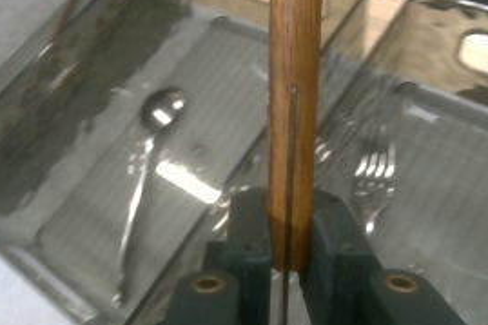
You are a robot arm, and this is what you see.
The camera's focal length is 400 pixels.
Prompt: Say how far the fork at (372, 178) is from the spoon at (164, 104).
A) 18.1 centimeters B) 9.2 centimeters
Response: A) 18.1 centimeters

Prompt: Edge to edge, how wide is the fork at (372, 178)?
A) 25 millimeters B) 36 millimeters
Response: A) 25 millimeters

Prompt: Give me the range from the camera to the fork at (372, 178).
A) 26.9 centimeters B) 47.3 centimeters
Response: A) 26.9 centimeters

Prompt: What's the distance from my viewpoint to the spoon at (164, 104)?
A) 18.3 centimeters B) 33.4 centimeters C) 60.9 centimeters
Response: B) 33.4 centimeters

